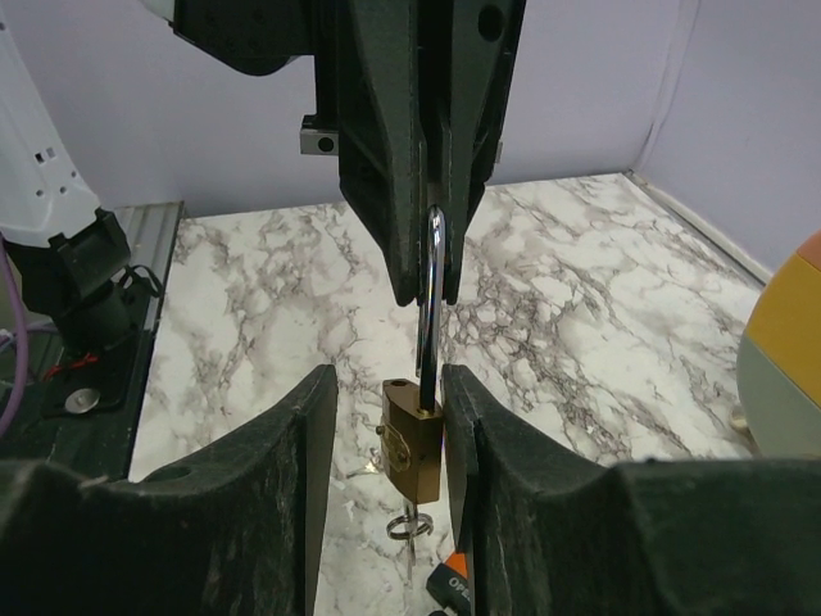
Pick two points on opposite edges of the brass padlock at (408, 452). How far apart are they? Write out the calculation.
Actual size ≈ 3.3 cm
Edge pixels: (406, 496), (413, 382)
Size in pixels = √((413 − 406)² + (496 − 382)²) = 114 px
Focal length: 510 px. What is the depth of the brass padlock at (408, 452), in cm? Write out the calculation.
Depth = focal length × actual size / size in pixels = 510 × 3.3 / 114 = 14.8 cm
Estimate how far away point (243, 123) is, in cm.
69.4
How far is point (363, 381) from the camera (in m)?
0.495
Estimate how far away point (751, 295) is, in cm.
60.2
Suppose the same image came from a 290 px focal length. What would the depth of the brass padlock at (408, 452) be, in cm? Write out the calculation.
Depth = focal length × actual size / size in pixels = 290 × 3.3 / 114 = 8.4 cm
